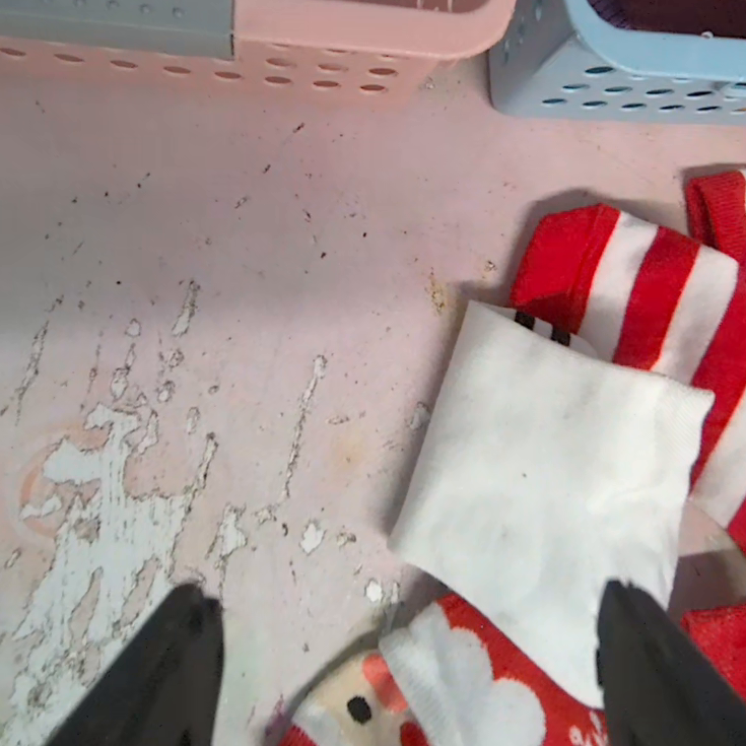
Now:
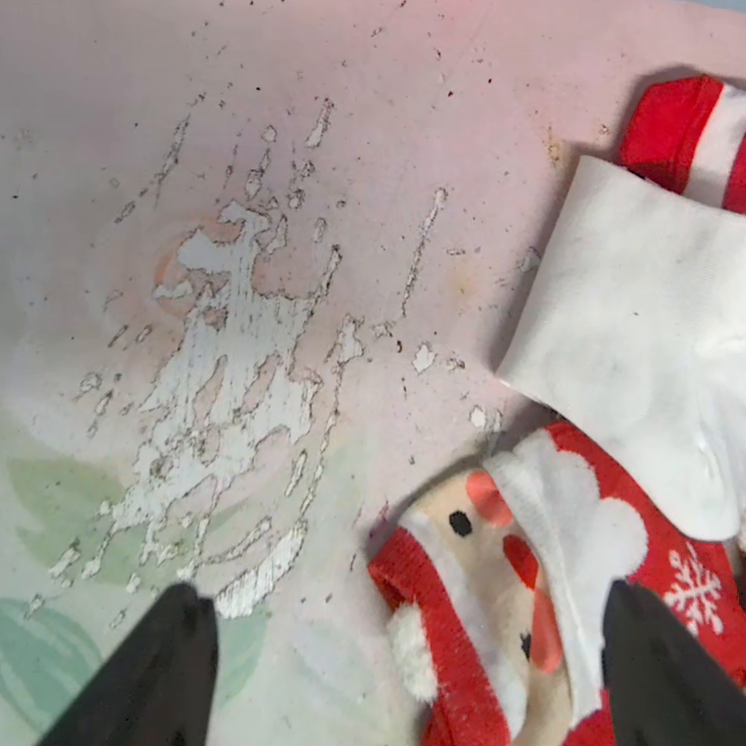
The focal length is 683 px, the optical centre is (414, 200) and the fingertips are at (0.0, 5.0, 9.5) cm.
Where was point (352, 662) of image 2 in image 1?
out of view
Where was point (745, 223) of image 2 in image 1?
[629, 376]
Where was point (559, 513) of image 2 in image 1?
[455, 696]
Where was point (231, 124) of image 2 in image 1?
[92, 324]
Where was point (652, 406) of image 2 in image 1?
[543, 574]
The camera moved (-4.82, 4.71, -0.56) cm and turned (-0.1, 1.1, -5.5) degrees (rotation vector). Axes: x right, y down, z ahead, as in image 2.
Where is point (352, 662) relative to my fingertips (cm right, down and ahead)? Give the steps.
In image 1: out of view, so can't triangulate
Estimated depth ≈ 19.9 cm
Right of the camera ≈ -1.8 cm
Down from the camera ≈ 12.5 cm
Offset = (right, down, depth) − fingertips = (-1.8, 12.5, 19.9) − (0.0, 5.0, 9.5) = (-1.8, 7.5, 10.4) cm
Between the fingers? no
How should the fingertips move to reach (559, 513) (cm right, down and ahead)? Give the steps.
In image 1: (455, 696)
Lens distortion: small
Corrected for the turn = (455, 696) rotated by (0.1, -1.1, 5.5) degrees = (394, 695)
Shift in y = 695 − 513 = 182 px
Pixels from centre = 695 − 200 = 495 px
Depth = (focal length × move down − pixels from centre × move ahead) ÷ shift = (683 × 4.71 − 495 × (-0.56)) ÷ 182 = (3216.93 − (-277.2)) ÷ 182 = 3494.13 ÷ 182 = 19.2 cm
Right of the camera ≈ 4.1 cm
Down from the camera ≈ 8.2 cm
Offset = (right, down, depth) − fingertips = (4.1, 8.2, 19.2) − (0.0, 5.0, 9.5) = (4.1, 3.2, 9.7) cm
Between the fingers? no
